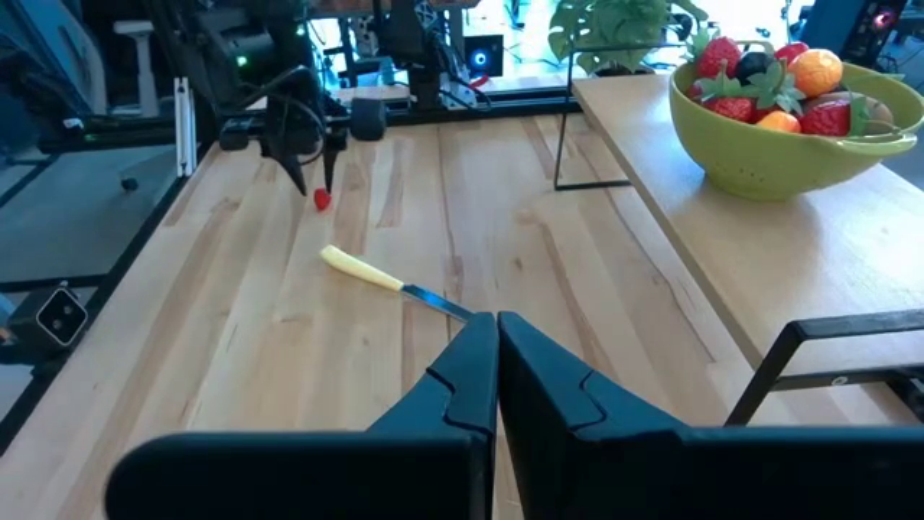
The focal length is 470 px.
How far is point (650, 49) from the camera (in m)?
0.58
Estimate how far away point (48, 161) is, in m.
2.19
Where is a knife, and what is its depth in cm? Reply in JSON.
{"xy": [348, 265], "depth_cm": 51.1}
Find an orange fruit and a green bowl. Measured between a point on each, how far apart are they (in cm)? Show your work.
Orange fruit: pixel (816, 67), depth ≈ 29.0 cm
Green bowl: pixel (768, 165), depth ≈ 28.6 cm
Gap in the image plane ≈ 7.0 cm
Depth gap = 29.0 − 28.6 = 0.4 cm
Distance = √(gap in the image plane² + depth gap²) = √(7.0² + 0.4²) = 7.0 cm
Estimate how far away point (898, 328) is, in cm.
23.3
